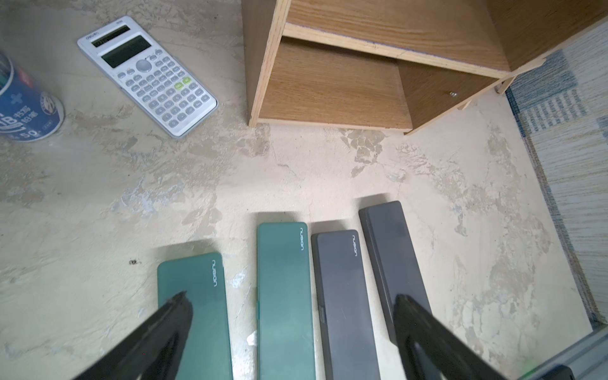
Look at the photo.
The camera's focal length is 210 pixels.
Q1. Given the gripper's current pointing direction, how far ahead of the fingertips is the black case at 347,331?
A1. About 10.3 cm.

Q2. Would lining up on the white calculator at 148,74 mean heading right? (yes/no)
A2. No.

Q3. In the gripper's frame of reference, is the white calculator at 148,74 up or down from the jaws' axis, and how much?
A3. Up: 8.3 cm.

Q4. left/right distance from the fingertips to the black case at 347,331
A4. Right: 6.8 cm.

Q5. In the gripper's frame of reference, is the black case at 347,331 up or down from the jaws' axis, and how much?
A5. Down: 19.5 cm.

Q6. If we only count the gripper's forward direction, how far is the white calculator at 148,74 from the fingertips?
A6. About 25.3 cm.

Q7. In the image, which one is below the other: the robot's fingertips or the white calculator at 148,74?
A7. The robot's fingertips.

